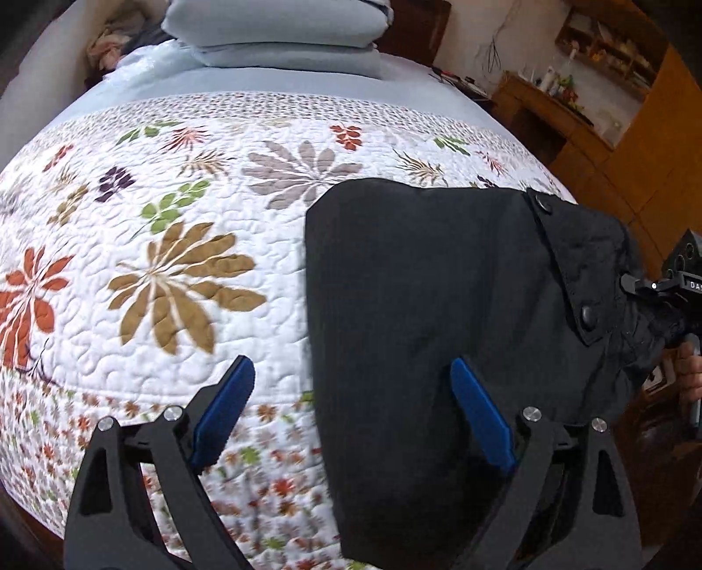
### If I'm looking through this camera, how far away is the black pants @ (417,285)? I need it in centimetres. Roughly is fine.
I'd say 15 centimetres.

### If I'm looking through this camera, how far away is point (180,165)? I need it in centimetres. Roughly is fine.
I'd say 29 centimetres.

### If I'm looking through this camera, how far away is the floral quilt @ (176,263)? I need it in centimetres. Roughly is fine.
I'd say 20 centimetres.

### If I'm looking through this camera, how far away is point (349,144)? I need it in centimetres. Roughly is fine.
I'd say 40 centimetres.

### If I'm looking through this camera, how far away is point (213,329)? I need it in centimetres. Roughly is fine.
I'd say 18 centimetres.

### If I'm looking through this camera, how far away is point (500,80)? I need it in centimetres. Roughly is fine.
I'd say 152 centimetres.

